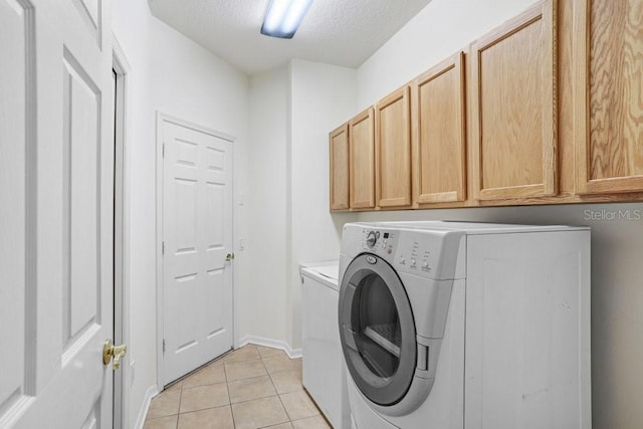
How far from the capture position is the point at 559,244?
1.14 meters

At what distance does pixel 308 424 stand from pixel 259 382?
67 centimetres

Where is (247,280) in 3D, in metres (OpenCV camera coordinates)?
(-0.76, 0.68, 3.41)

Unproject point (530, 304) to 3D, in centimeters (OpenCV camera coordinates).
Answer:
(70, 30, 111)

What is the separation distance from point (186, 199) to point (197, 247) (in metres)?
0.43

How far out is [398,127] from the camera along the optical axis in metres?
2.07

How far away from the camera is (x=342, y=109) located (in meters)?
3.31

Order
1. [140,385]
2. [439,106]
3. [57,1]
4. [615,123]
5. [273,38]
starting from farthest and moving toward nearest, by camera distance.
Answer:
[273,38], [140,385], [439,106], [615,123], [57,1]

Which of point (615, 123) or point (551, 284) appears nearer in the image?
point (615, 123)

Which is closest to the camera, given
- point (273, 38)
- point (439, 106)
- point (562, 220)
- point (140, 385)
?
point (562, 220)

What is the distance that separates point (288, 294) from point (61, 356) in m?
2.62

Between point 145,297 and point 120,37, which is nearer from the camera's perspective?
point 120,37

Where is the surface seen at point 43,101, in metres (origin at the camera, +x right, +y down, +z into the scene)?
(-0.47, -0.19, 0.57)

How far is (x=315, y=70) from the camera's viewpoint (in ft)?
10.5

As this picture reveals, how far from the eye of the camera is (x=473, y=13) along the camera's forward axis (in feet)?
6.17

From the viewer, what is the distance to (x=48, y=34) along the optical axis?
0.58 meters

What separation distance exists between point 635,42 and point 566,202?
0.48m

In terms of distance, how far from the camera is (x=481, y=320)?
104 centimetres

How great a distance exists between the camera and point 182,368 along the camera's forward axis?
2.69m

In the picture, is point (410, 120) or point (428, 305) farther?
point (410, 120)

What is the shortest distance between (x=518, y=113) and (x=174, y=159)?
2.39 m

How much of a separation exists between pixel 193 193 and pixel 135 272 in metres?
0.97

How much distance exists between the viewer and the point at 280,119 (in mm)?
3289
